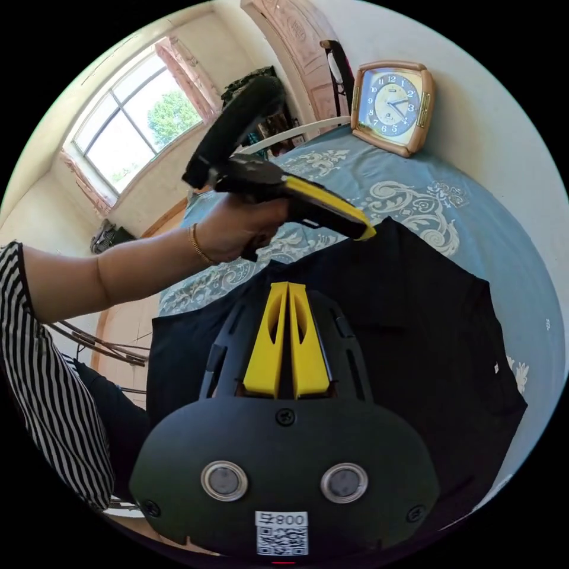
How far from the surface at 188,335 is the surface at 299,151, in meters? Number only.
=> 0.801
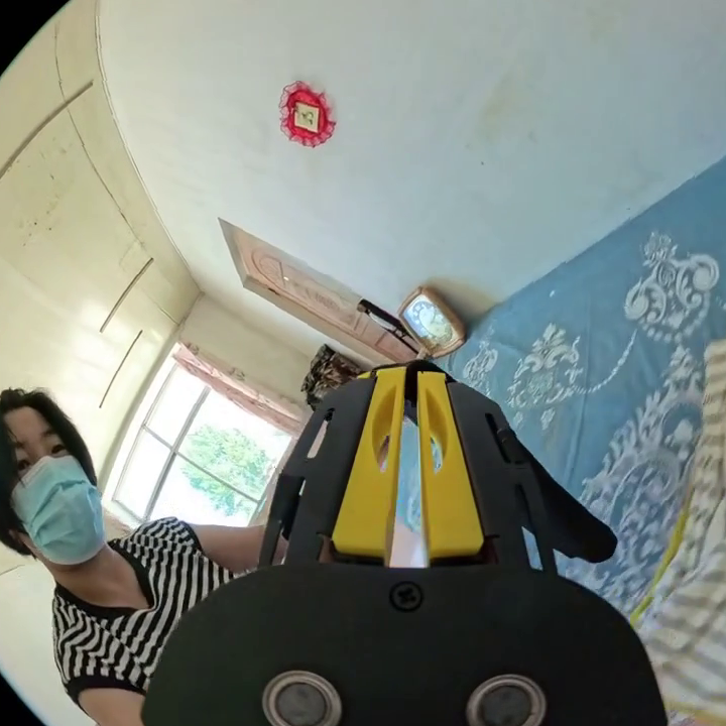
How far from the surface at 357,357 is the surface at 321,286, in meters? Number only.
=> 1.023
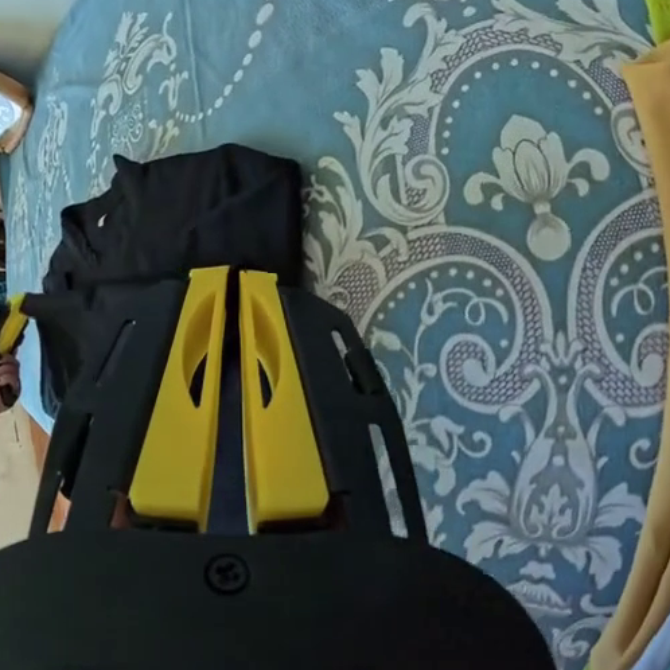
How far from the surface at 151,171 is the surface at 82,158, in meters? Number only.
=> 0.307
